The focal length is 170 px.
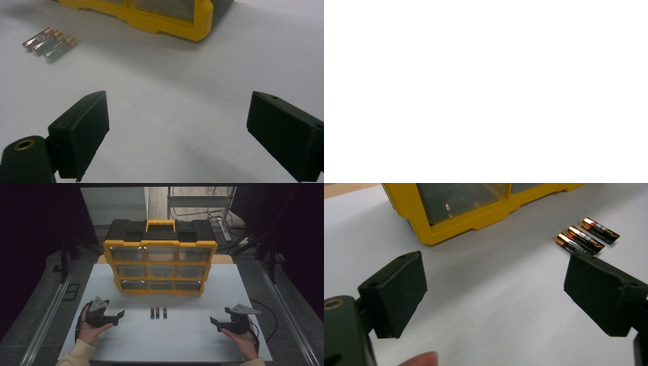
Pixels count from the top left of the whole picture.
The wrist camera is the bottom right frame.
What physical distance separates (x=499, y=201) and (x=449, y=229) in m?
0.084

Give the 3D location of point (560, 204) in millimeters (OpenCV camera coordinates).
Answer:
(124, -116, 273)

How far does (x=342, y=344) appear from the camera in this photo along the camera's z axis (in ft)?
0.144

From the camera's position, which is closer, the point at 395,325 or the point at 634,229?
the point at 395,325

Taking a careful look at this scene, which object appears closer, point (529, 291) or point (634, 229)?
point (529, 291)

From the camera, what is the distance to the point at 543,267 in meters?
0.199

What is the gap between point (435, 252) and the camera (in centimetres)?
21.0

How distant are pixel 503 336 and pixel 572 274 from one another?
0.091 m

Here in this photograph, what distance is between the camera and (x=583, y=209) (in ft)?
0.873

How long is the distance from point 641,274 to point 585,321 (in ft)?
0.336

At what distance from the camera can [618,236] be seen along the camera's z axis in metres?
0.214

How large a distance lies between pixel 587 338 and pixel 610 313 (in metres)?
0.104

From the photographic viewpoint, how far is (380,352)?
144 mm

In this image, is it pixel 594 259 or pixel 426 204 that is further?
pixel 426 204

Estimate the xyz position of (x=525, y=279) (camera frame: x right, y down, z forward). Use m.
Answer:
(0.045, 0.006, 0.189)

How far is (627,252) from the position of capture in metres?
0.216

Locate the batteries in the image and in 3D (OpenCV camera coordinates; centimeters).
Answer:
(587,236), at (13.3, -5.0, 21.4)

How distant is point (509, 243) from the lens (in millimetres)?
221
